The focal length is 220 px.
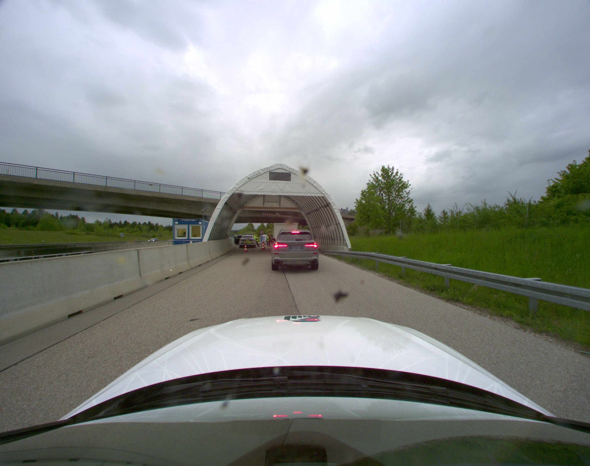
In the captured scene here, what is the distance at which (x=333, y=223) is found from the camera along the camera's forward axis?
1907 centimetres

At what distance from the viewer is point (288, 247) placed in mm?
8651

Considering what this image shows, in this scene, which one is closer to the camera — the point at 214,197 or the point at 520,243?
the point at 520,243

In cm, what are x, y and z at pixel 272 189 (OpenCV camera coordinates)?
(-193, -305, 1610)

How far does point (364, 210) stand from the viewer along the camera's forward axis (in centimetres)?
2609

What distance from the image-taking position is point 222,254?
54.4 ft

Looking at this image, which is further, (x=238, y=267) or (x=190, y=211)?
(x=190, y=211)

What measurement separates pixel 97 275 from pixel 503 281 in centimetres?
861

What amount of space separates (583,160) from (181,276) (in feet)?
78.3

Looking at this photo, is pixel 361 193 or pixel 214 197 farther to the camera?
pixel 214 197

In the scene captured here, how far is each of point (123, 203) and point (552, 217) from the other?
37.3 meters

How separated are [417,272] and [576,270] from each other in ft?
11.6

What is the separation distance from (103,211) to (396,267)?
41529mm

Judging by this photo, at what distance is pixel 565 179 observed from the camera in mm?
13237

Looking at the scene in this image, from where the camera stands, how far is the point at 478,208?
1676cm

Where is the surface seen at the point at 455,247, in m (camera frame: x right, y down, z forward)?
(6.33, 0.63, 8.95)

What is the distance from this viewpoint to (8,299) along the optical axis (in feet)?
11.2

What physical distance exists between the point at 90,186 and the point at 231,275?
28.5 m

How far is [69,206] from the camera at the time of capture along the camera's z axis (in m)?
30.7

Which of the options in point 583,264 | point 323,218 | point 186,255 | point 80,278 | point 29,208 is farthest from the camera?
point 29,208

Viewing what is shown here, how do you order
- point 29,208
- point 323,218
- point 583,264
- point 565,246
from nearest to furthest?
point 583,264 → point 565,246 → point 323,218 → point 29,208

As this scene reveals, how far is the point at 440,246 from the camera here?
10217mm

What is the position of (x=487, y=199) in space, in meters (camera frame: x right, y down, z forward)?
(12.35, -2.09, 14.47)
